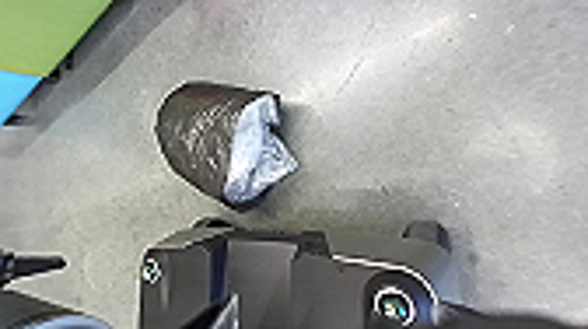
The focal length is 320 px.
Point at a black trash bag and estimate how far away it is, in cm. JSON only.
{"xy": [225, 152], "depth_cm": 72.3}
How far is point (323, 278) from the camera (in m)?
0.509
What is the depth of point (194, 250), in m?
0.670
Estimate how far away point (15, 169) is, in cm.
176.9
